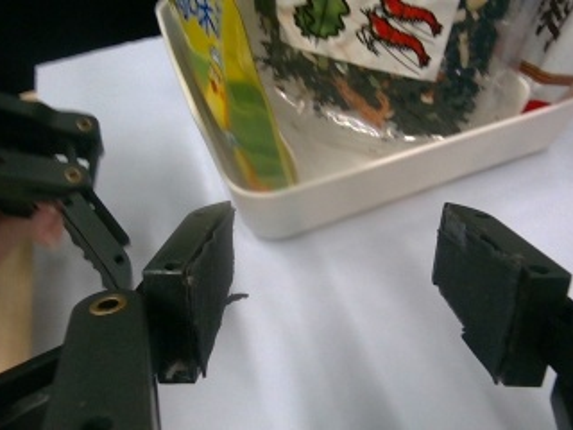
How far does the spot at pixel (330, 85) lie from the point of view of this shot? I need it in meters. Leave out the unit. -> 0.232
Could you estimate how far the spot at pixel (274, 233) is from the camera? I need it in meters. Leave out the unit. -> 0.218
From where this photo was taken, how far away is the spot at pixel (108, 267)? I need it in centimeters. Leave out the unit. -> 14.1
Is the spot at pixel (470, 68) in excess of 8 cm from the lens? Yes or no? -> Yes.
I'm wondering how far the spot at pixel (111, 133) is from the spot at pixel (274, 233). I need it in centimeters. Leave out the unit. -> 16.8
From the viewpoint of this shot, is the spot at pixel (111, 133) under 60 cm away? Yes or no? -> Yes.
